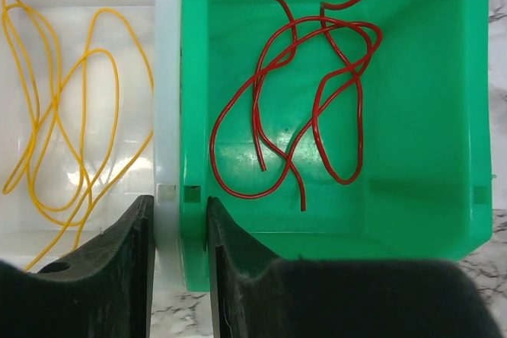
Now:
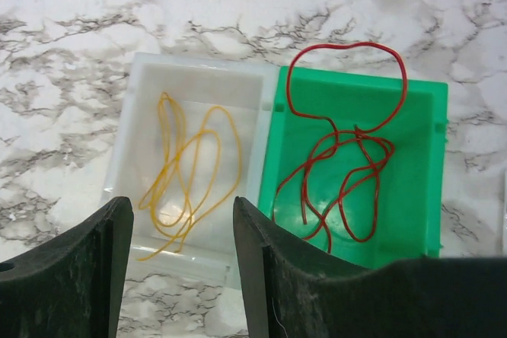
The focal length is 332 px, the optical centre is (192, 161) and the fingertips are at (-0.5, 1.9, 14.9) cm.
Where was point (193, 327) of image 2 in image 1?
[181, 328]
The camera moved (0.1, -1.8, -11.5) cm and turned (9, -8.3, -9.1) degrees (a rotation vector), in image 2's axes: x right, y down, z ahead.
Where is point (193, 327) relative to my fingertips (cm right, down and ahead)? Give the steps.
In image 1: (181, 328)
Lens distortion: small
With the camera's turn undone = (181, 328) rotated by (-9, 8.3, 9.1) degrees = (197, 399)
Shift in y = 399 − 327 = 72 px
Pixels from centre = 399 − 161 = 238 px
Depth = (focal length × move down − pixels from centre × move ahead) / shift = (332 × (-1.8) − 238 × (-11.5)) / 72 = (-597.6 − (-2737)) / 72 = 2139.4 / 72 = 29.7 cm
Right of the camera ≈ 0.1 cm
Down from the camera ≈ 15.0 cm
From the fingertips = (right, down, depth) − fingertips = (0.1, 15.0, 29.7) − (-0.5, 1.9, 14.9) = (0.6, 13.1, 14.8) cm
Between the fingers? no
